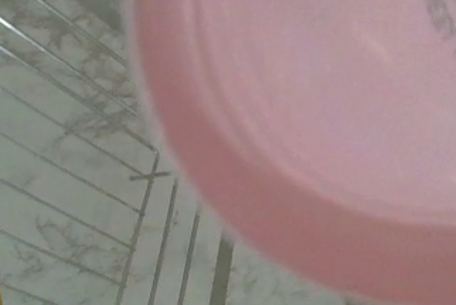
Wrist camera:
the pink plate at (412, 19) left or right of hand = right
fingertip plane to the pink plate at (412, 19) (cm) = 6.9
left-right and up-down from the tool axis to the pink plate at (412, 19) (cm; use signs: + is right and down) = [4.6, -2.4]
